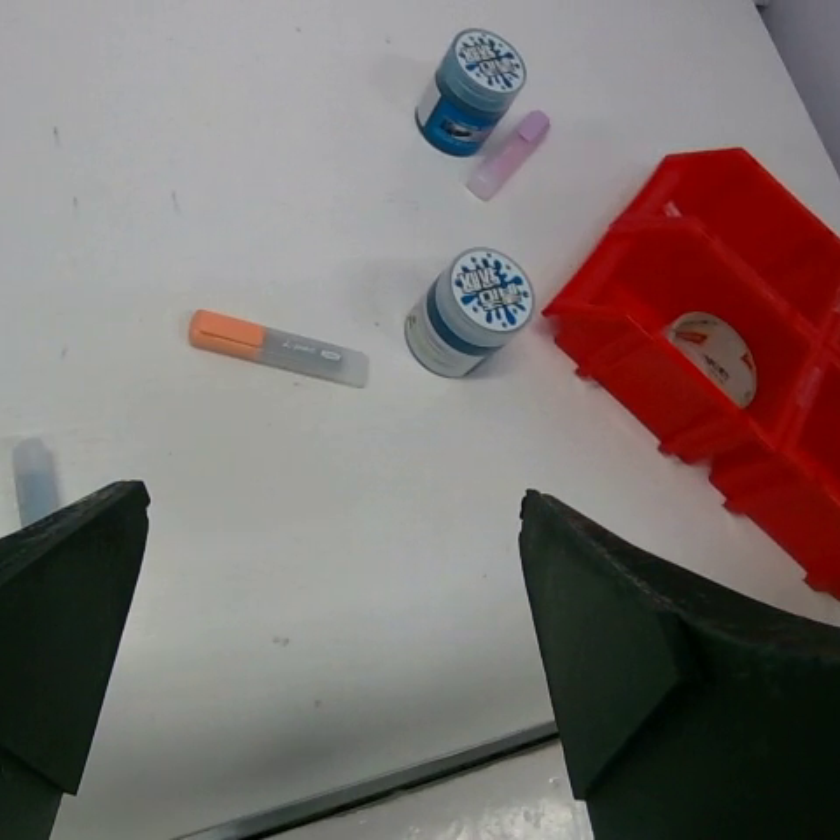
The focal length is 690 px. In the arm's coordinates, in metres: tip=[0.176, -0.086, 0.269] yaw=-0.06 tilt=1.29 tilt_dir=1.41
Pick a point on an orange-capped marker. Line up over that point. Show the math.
Orange-capped marker: pixel (219, 333)
Spot straight below the gripper: (184, 626)
Gap right in the picture ≈ 0.002 m
Gap up in the picture ≈ 0.173 m
Picture right, in the arm's axes = (cos(yaw), sin(yaw)) = (cos(-0.06), sin(-0.06)) = (0.998, -0.060)
Picture up, in the arm's axes = (-sin(yaw), cos(yaw)) = (0.060, 0.998)
Move = gap right · picture right + gap up · picture up = 0.002 · (0.998, -0.060) + 0.173 · (0.060, 0.998) = (0.012, 0.173) m
New position = tip + move = (0.176, -0.086) + (0.012, 0.173) = (0.188, 0.087) m
Distance to move = √(0.012² + 0.173²) = 0.173 m
Already lined up (within 0.02 m)? 0.173 ≥ 0.02, so no
